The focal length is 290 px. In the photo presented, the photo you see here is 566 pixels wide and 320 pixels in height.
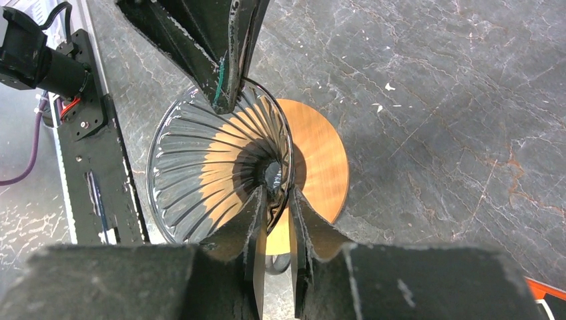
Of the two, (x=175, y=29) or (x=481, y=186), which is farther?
(x=481, y=186)

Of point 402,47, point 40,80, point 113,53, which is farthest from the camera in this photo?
point 113,53

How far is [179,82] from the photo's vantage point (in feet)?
1.341

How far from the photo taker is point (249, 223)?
9.5 centimetres

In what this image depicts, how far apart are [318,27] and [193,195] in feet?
0.857

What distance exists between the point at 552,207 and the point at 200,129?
29.5 cm

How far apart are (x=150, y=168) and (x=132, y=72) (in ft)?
1.076

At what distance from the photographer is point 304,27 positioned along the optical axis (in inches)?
13.97

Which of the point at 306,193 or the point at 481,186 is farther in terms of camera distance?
the point at 481,186

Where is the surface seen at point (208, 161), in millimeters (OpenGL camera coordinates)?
(-52, 0, -205)

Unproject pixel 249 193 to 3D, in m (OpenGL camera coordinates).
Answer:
(-0.024, -0.024, -0.216)

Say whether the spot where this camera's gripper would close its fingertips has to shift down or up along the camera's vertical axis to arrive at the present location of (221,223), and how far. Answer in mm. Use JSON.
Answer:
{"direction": "down", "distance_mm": 25}

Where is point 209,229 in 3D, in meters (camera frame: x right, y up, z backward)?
(-0.047, -0.045, -0.187)

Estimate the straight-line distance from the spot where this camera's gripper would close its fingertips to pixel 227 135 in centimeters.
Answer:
7.4

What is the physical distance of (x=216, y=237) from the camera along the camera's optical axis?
0.084m

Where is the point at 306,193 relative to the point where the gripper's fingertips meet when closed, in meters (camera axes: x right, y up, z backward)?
(0.019, -0.006, -0.059)

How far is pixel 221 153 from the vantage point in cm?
20.7

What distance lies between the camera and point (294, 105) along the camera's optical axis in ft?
0.743

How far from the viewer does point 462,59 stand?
0.939 feet

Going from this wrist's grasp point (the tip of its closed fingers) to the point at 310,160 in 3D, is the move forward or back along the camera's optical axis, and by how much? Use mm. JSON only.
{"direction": "forward", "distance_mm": 62}

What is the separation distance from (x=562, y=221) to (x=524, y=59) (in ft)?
0.490

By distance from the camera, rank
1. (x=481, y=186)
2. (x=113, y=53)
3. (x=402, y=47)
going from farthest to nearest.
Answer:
(x=113, y=53) > (x=402, y=47) > (x=481, y=186)

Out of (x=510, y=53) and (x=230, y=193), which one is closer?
(x=230, y=193)

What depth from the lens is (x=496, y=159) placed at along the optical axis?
262 mm

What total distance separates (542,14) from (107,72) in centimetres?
56.3

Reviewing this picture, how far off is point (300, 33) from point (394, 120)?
15.9 cm

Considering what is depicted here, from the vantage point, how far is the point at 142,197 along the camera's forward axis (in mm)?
396
